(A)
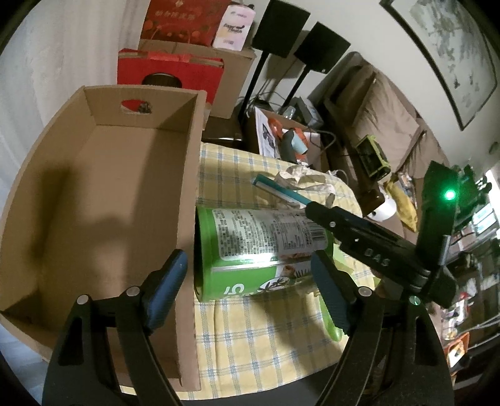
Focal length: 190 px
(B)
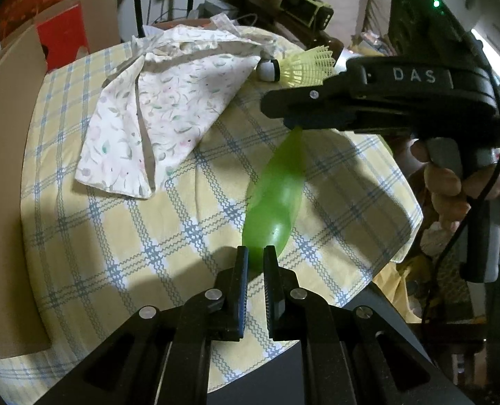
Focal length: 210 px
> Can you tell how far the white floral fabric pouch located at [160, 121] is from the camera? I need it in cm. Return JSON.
{"result_cm": 14.9}
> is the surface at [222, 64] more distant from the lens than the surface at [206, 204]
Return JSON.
{"result": true}
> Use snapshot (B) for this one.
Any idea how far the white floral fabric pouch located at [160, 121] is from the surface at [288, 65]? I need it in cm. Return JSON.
{"result_cm": 14.4}
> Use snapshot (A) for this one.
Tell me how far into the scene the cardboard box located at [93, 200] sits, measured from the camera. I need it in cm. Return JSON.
{"result_cm": 20.9}
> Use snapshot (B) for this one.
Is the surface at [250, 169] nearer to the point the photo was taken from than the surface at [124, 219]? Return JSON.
{"result": false}
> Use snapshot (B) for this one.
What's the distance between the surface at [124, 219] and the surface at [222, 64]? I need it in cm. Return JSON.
{"result_cm": 16.8}
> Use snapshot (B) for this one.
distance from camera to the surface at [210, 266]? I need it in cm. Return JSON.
{"result_cm": 12.3}
